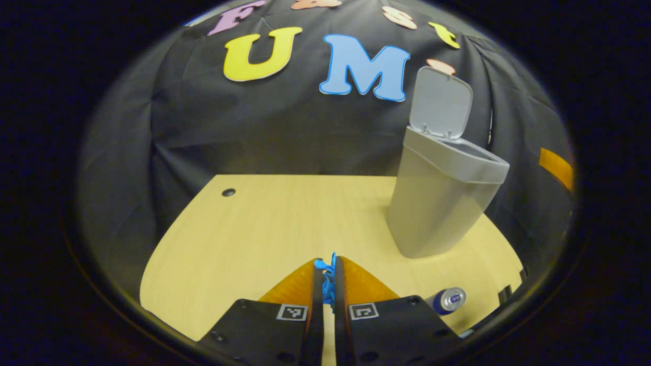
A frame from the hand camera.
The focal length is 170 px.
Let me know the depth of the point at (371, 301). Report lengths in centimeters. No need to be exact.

6 cm.

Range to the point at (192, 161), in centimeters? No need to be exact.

44 cm.

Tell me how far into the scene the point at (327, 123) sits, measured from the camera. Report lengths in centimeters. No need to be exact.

43 cm.

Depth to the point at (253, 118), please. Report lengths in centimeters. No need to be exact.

40 cm.

